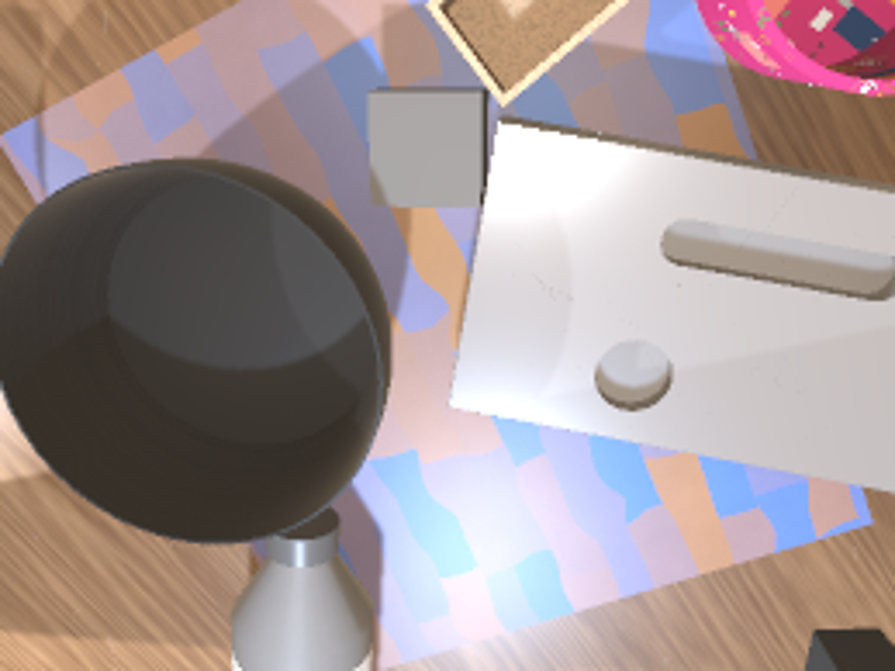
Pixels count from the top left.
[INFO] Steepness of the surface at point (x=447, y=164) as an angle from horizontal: 0°
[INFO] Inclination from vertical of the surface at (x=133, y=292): 90°
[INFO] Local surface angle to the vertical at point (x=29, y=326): 5°
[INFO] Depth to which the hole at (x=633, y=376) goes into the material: 0.8 cm
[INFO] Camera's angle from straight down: 20°
